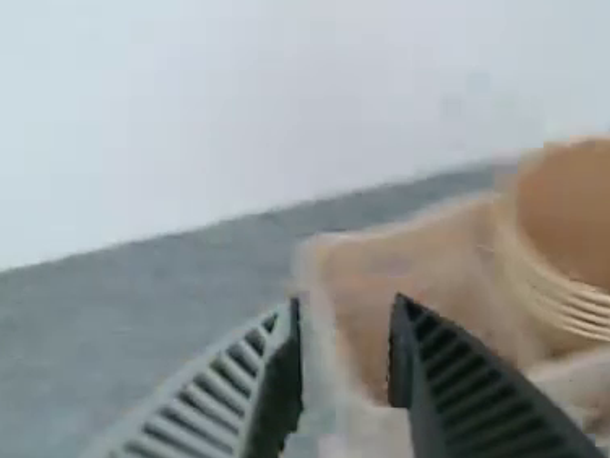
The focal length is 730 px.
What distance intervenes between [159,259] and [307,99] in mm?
139

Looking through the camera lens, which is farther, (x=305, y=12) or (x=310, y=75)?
(x=310, y=75)

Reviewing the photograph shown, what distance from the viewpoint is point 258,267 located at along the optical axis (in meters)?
0.472

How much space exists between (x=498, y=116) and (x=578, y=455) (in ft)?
1.410

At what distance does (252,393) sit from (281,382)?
0.012 m

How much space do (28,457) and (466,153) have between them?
33.0cm

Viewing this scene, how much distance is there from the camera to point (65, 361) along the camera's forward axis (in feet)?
1.423

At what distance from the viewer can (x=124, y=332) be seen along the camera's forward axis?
0.445m

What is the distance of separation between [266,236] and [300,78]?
111 millimetres

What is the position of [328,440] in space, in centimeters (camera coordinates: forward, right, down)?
(39.6, 1.3, 11.3)

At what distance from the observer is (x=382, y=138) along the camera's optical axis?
1.586ft

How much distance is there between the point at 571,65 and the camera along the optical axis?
1.564 ft

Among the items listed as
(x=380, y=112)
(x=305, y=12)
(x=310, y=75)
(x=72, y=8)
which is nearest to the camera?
(x=72, y=8)

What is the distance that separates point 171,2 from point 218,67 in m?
0.047

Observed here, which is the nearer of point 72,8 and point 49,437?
point 72,8

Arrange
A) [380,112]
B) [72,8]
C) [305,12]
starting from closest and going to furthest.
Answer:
[72,8] < [305,12] < [380,112]

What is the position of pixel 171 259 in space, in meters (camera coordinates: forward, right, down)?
(0.478, -0.085, 0.019)

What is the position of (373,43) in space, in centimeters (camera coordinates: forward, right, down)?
(42.7, 4.1, -11.0)

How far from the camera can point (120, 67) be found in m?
0.401

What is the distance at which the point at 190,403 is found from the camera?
0.343ft

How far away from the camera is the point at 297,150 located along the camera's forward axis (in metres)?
0.472

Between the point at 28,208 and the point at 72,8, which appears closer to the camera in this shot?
the point at 72,8

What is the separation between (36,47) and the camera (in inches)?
15.04
